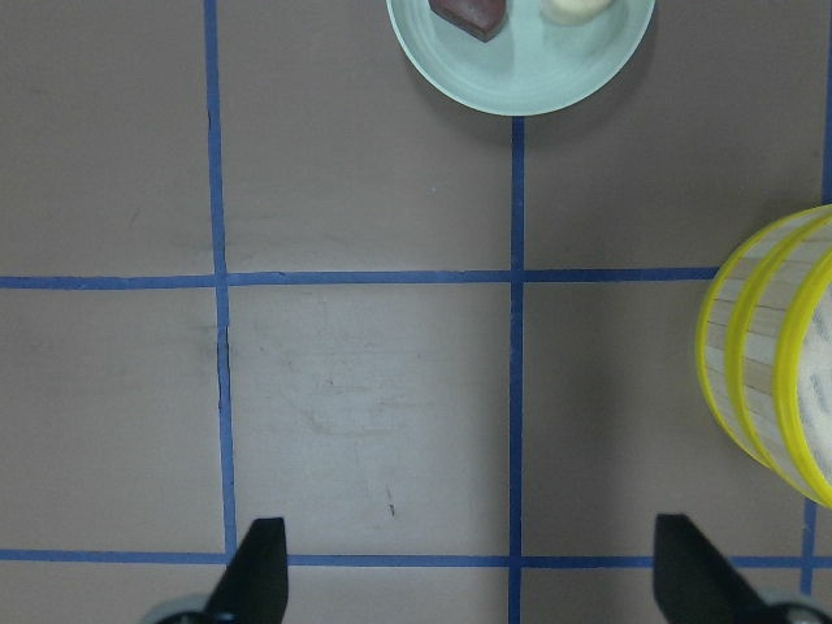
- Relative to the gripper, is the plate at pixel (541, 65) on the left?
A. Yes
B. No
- B
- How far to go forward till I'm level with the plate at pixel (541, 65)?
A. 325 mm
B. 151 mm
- A
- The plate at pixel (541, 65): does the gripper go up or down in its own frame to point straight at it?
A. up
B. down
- A
